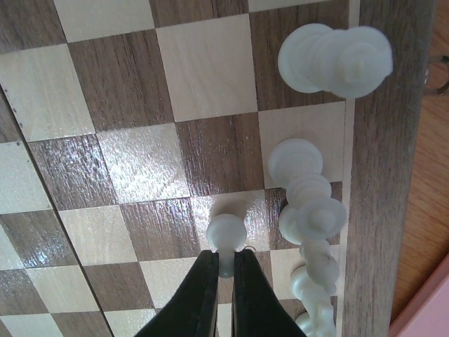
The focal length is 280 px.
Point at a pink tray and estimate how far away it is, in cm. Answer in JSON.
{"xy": [424, 317], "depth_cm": 14.7}
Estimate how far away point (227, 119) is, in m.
0.097
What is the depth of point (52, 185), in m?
0.110
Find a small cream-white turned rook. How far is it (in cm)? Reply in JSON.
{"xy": [346, 63], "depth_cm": 5.0}
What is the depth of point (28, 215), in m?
0.117
